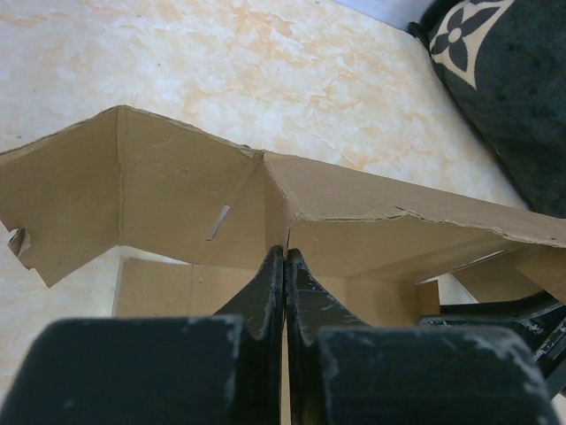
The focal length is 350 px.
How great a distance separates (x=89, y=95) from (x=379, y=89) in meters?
0.354

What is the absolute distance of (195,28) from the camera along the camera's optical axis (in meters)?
0.380

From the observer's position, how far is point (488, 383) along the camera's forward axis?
0.099 ft

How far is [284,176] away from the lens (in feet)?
0.570

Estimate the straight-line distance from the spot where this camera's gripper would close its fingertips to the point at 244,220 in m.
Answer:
0.116

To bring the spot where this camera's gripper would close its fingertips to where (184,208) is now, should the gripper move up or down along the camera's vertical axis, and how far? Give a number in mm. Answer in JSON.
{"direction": "up", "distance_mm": 22}

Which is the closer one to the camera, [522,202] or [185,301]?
[185,301]

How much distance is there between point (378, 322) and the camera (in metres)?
0.369

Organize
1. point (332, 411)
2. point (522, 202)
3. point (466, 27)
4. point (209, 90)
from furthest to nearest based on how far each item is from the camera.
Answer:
point (522, 202) > point (466, 27) > point (209, 90) > point (332, 411)

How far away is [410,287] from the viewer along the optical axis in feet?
1.306

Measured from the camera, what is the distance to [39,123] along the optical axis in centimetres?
29.0

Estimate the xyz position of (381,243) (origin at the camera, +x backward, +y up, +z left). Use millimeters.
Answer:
(-296, -26, -81)

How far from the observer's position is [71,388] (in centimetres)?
3.0

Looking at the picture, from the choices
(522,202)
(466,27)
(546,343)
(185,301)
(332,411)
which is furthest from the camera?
(522,202)

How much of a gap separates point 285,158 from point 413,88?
1.269 feet

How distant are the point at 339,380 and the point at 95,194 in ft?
0.739

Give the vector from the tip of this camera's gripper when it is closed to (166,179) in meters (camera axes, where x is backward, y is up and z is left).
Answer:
(-0.069, 0.040, 0.078)

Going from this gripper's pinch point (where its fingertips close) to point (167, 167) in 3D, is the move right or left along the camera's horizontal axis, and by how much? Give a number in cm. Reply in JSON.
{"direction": "left", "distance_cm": 7.4}

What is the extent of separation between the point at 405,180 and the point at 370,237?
7.59 inches

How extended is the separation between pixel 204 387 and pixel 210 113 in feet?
1.171

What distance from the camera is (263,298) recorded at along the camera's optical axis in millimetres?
91

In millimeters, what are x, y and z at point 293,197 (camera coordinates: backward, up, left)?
(-154, 7, -2)

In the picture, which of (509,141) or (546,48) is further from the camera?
(509,141)

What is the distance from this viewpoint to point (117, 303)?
0.914ft

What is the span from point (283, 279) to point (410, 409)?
87 millimetres

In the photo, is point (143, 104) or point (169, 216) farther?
point (143, 104)

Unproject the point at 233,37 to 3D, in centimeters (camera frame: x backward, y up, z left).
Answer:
(-39.7, 20.3, 6.2)
